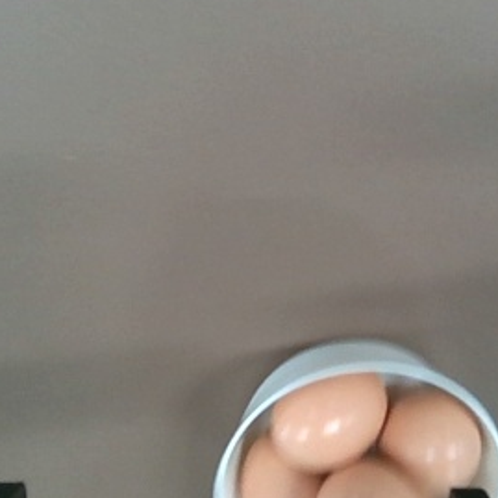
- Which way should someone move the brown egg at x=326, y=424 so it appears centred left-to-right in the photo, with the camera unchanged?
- left
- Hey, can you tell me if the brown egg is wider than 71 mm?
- no
